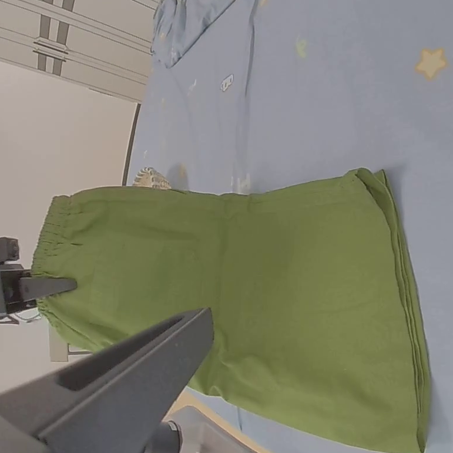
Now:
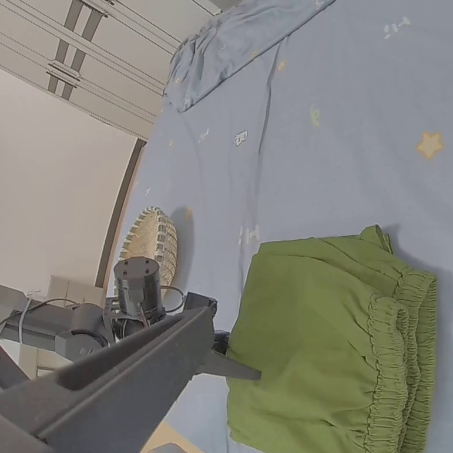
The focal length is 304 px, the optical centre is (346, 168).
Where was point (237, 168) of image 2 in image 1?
[225, 115]
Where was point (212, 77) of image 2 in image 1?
[196, 25]
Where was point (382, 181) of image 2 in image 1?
[378, 109]
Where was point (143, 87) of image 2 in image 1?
[132, 49]
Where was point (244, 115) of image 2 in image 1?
[229, 58]
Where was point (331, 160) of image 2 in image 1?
[320, 92]
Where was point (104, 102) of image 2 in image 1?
[96, 71]
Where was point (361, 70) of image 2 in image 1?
out of view
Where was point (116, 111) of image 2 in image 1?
[110, 78]
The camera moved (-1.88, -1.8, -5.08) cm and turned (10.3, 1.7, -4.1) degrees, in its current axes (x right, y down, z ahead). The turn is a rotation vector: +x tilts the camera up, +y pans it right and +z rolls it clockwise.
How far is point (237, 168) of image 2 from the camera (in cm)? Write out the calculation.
Same point in image 1: (225, 115)
Lens distortion: too large to triangulate
Estimated depth ≈ 61.8 cm
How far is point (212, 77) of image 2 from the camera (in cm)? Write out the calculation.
Same point in image 1: (196, 25)
Lens distortion: too large to triangulate
Estimated depth ≈ 90.3 cm
